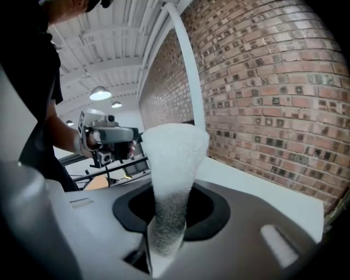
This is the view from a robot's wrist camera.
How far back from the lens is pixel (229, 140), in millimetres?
595mm
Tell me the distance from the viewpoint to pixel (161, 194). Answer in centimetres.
7.7cm
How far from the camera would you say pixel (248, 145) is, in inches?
18.2in
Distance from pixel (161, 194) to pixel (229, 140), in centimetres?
68.7cm
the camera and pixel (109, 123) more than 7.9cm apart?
yes
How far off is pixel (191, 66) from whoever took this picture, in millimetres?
507mm
